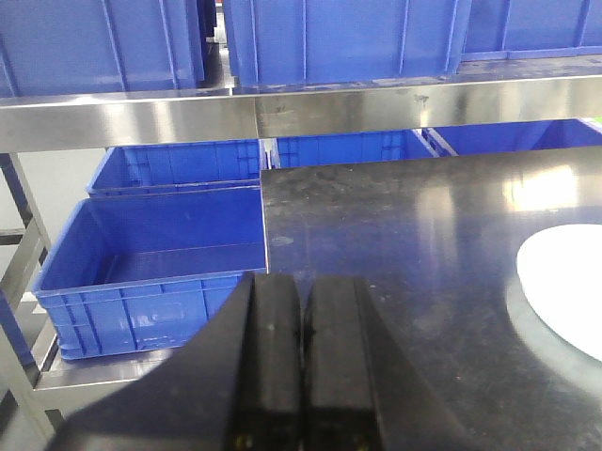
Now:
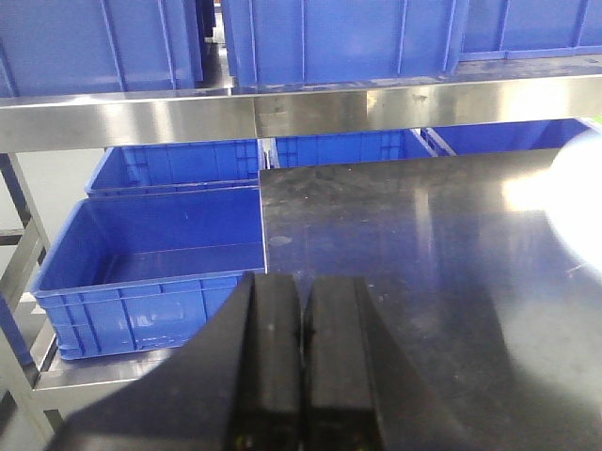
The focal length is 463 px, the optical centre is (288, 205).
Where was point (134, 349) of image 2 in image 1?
[135, 349]
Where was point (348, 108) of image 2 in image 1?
[349, 108]
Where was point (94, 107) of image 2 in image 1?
[95, 107]
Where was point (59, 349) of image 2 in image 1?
[60, 348]
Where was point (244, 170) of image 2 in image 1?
[245, 170]
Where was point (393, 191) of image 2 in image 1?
[395, 191]
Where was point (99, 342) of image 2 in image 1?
[100, 342]
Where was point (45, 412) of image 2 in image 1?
[46, 411]
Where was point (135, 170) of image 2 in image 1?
[137, 170]
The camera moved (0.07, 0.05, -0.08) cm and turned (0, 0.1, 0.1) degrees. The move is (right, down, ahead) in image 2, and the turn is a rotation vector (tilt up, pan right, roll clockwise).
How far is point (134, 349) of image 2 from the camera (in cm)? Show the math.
In image 1: (135, 349)
Lens distortion: small
With the camera's turn undone = (135, 349) rotated by (0, -0.1, -0.1) degrees = (134, 349)
Parallax in x = 134 - 134 = 0 px, too small to triangulate
Depth by eye: about 87.5 cm
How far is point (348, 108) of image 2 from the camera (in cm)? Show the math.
In image 1: (349, 108)
Lens distortion: small
With the camera's turn undone = (349, 108) rotated by (0, -0.1, -0.1) degrees = (348, 108)
Parallax in x = 348 - 348 = 0 px, too small to triangulate
Depth by eye: about 58.3 cm
